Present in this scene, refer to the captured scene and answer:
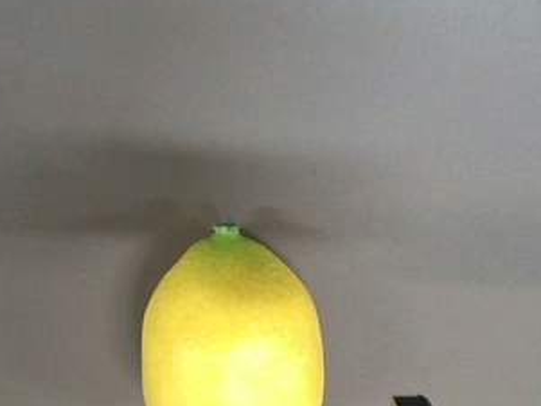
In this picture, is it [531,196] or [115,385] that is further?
[115,385]

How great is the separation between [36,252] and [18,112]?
0.171ft

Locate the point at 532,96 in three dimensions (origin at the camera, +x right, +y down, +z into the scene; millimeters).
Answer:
(86, -36, 231)

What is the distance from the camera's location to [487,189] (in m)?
0.24

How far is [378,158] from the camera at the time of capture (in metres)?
0.24

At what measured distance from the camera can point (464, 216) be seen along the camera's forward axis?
24.8cm

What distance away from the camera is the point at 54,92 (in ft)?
0.73

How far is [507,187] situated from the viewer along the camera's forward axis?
24.4 centimetres

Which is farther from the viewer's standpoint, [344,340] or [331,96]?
[344,340]

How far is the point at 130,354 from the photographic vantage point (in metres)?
0.27

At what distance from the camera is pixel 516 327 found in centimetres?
26.7

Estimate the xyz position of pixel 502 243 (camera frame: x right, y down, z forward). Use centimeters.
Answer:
(8.2, 1.4, 25.3)

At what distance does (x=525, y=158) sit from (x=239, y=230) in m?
0.10

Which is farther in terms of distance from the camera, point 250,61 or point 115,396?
point 115,396

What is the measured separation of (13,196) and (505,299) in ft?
0.59

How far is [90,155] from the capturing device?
233 millimetres

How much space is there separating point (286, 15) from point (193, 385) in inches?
4.58

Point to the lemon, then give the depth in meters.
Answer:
[234, 356], 0.204 meters
